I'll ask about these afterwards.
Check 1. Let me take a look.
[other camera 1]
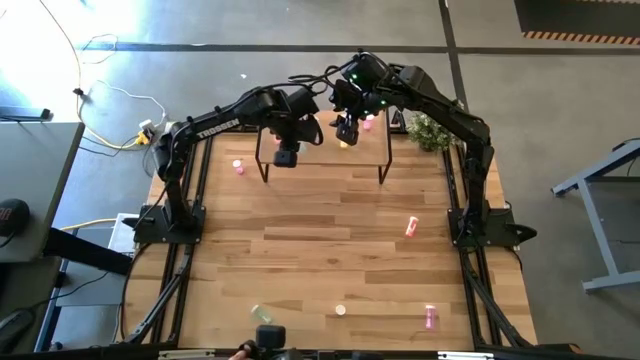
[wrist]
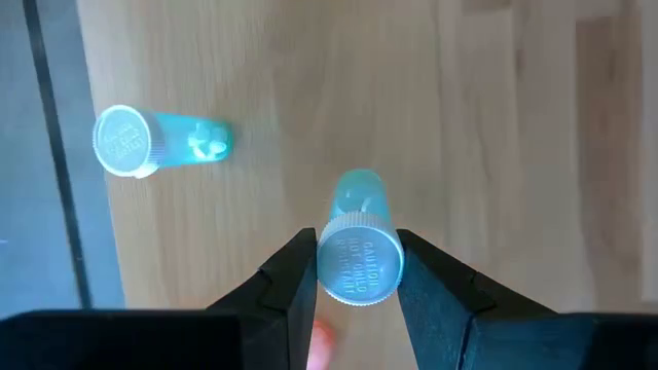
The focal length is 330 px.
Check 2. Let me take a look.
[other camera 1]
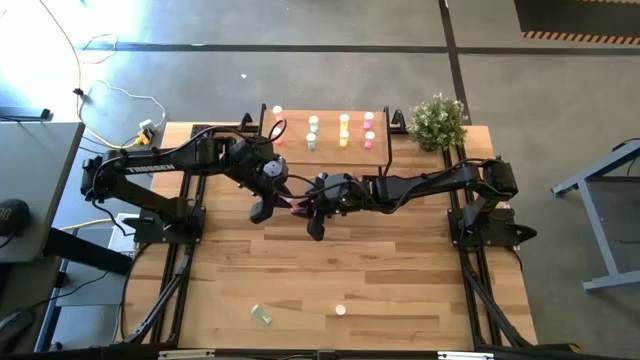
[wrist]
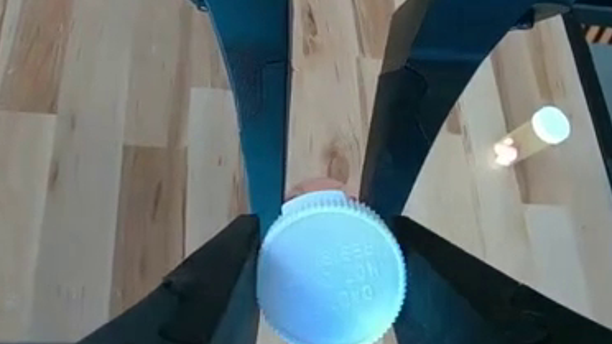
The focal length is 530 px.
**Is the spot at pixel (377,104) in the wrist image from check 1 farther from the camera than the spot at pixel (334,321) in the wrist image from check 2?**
yes

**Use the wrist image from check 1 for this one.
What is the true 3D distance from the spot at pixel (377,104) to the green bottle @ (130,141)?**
about 10.4 centimetres

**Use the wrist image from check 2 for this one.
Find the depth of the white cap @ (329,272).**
about 9.2 centimetres

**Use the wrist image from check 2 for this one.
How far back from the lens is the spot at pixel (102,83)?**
about 35.9 centimetres

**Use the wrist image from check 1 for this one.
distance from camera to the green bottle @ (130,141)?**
about 12.2 centimetres

